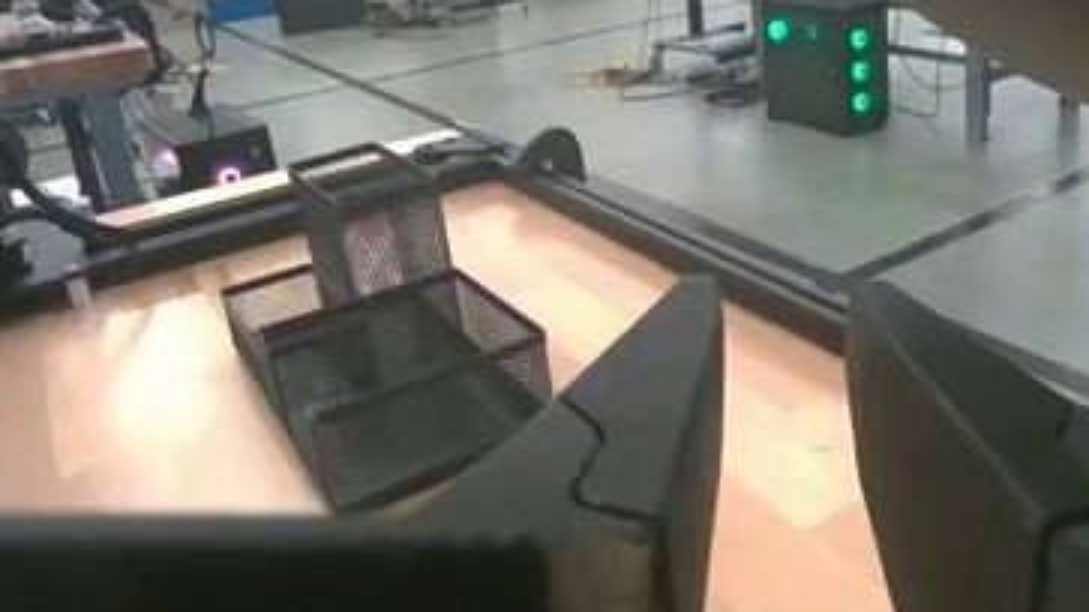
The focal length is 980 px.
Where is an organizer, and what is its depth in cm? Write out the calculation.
Position in the image: (367, 190)
Edges: (308, 235), (439, 201)
Apparent size = √((439 − 308)² + (235 − 201)²) = 135 px
Real size ≈ 7.1 cm
Distance = focal length × real size ÷ apparent size = 980 × 7.1 ÷ 135 = 51.5 cm
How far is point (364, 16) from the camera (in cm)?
512.1
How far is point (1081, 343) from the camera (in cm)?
208.5
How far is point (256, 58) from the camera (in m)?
4.945
